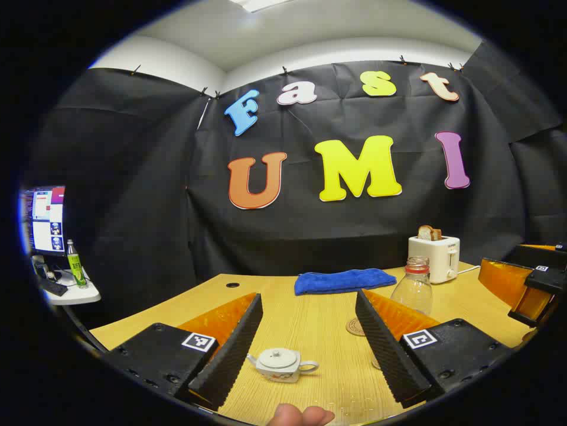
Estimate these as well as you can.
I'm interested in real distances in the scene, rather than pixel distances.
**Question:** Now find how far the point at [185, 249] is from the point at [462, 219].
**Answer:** 137.2 cm

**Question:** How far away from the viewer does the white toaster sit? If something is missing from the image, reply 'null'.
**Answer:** 41.7 cm

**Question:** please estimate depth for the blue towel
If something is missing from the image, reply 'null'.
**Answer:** 59.1 cm

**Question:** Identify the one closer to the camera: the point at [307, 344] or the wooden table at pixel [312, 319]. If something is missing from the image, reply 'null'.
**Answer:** the point at [307, 344]

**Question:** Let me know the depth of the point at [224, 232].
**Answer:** 90.0 cm

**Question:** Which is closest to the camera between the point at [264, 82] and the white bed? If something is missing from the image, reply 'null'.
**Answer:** null

